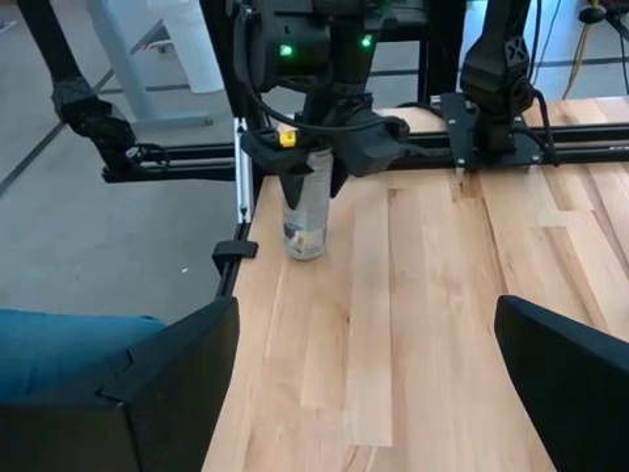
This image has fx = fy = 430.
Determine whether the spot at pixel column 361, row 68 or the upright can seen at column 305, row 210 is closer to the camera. the spot at pixel column 361, row 68
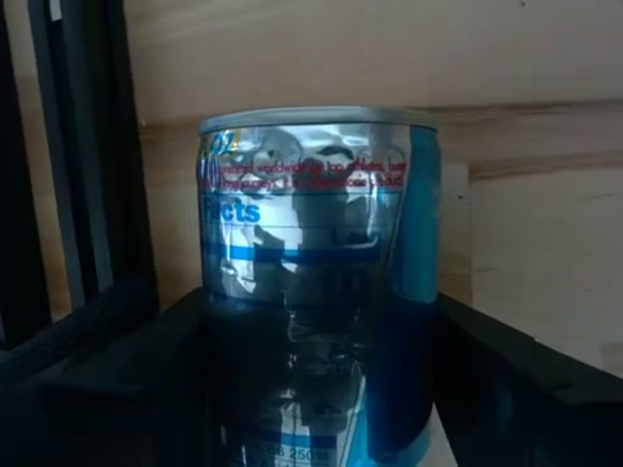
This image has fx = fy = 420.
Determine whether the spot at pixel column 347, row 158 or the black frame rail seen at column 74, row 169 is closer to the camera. the spot at pixel column 347, row 158
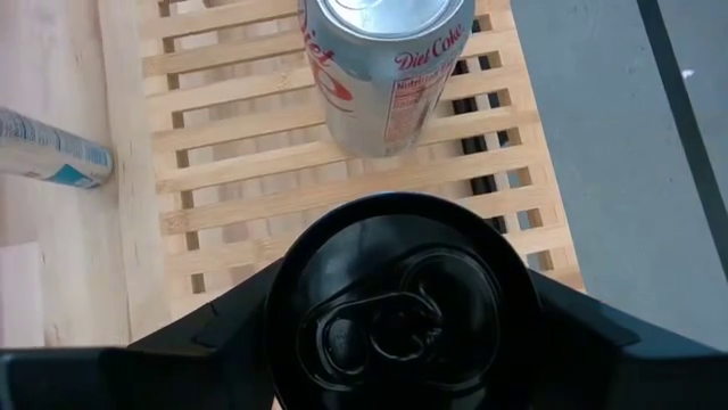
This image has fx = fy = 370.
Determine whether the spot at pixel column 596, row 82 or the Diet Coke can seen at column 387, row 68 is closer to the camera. the Diet Coke can seen at column 387, row 68
